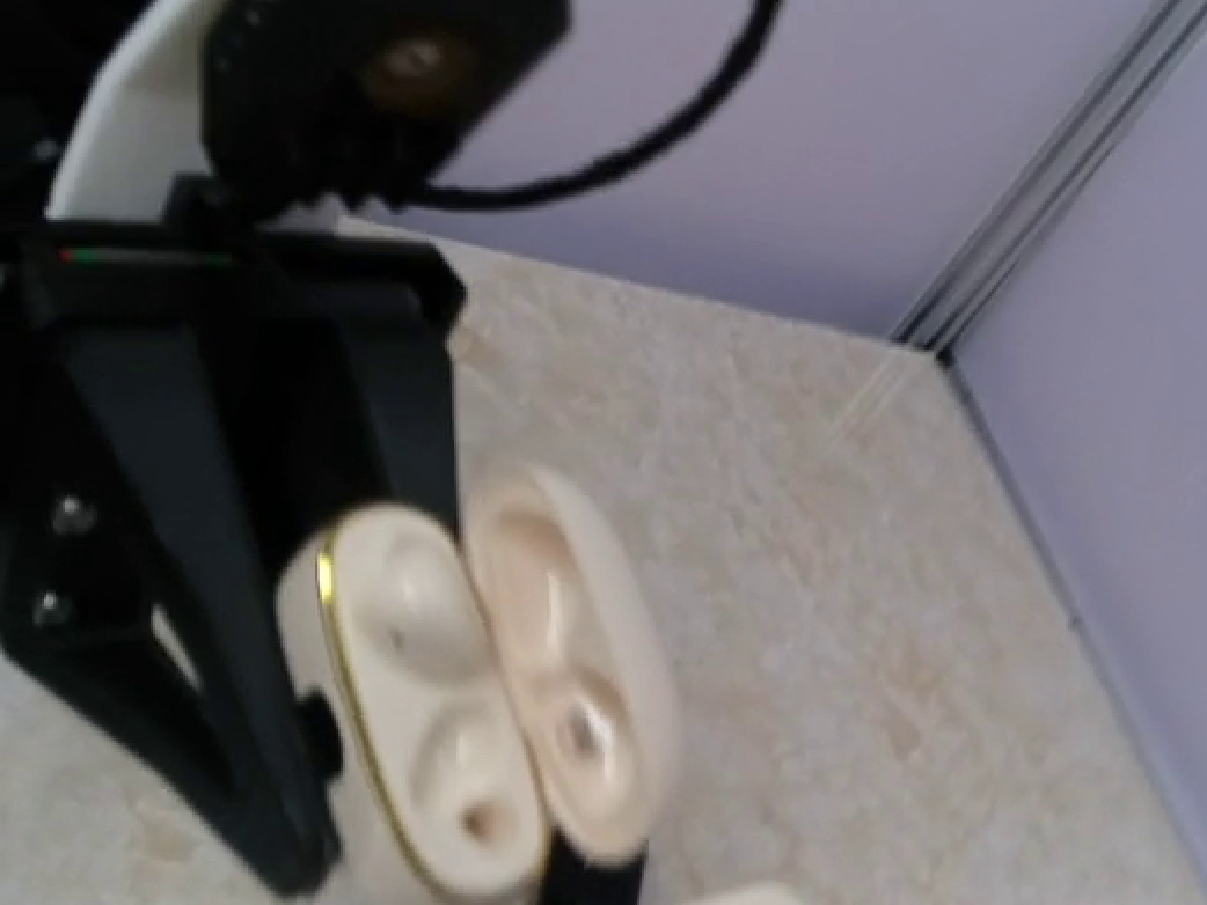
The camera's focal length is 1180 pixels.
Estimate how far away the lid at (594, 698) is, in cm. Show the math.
Physical span ≈ 5.0 cm
Endpoints: (520, 470), (643, 847)
Span in the image = √((643 - 520)² + (847 - 470)²) = 397 px
Depth = focal length × physical span / span in the image = 1180 × 5.0 / 397 = 14.9 cm
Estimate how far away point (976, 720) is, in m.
0.65
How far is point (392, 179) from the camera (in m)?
0.16
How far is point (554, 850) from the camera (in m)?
0.44
